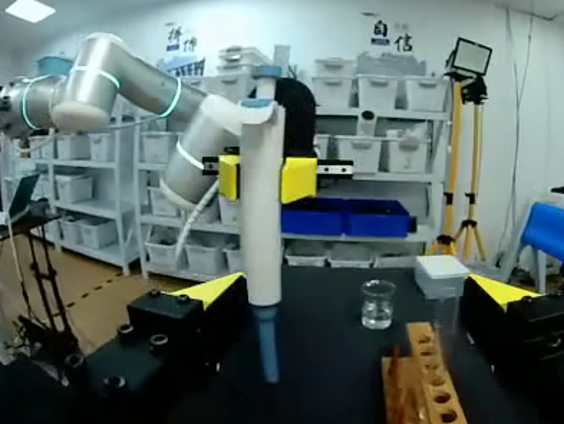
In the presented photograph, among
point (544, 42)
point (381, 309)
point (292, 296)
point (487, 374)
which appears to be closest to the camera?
point (487, 374)

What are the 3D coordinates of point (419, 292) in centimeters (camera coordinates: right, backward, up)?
(32.2, -66.5, -20.5)

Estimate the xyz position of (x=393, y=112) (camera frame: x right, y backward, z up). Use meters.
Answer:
(0.707, -1.774, 0.636)

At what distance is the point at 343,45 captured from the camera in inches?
87.80

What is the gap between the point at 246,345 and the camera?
0.51m

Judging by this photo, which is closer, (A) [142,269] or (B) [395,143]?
(B) [395,143]

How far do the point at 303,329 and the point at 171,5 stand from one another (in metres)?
3.27

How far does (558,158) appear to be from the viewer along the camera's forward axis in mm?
1964

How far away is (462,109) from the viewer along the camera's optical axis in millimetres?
2080

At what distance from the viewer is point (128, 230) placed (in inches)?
105.78

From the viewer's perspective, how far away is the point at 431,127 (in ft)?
6.93

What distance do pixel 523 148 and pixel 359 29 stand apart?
1.86 metres

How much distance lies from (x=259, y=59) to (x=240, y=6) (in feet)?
2.97

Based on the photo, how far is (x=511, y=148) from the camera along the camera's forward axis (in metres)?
2.06

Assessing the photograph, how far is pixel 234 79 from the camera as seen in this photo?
6.438 ft

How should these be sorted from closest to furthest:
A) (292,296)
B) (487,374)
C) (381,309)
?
(487,374)
(381,309)
(292,296)

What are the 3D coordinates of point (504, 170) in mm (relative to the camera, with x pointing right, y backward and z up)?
(1931, -2119, 325)

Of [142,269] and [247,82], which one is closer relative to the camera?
[247,82]

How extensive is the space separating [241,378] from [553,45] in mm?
3521

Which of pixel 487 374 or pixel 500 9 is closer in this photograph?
pixel 487 374

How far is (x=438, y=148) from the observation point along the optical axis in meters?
2.12

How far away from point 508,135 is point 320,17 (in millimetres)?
2000

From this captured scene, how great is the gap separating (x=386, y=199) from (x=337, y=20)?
161.1cm
